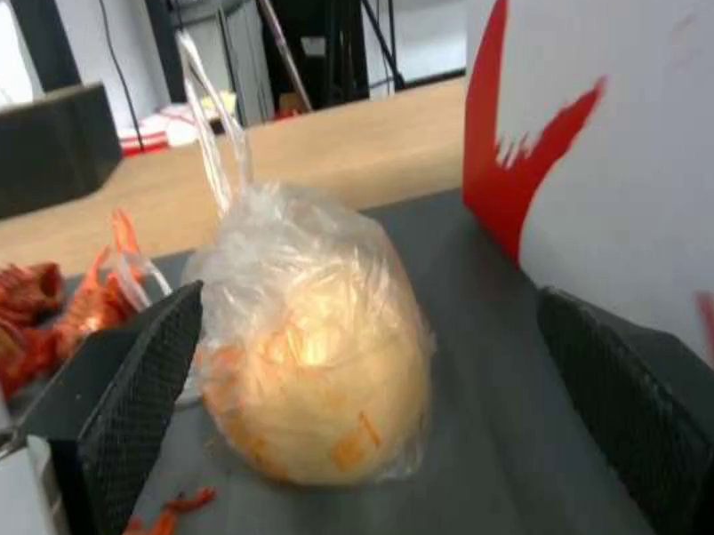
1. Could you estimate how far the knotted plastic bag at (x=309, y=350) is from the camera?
about 143 millimeters
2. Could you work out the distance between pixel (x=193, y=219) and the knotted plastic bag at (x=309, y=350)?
about 244 millimeters
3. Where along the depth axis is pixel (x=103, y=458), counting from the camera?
about 73 millimeters
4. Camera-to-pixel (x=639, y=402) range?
about 88 millimeters
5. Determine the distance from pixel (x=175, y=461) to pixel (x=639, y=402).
about 159 millimeters
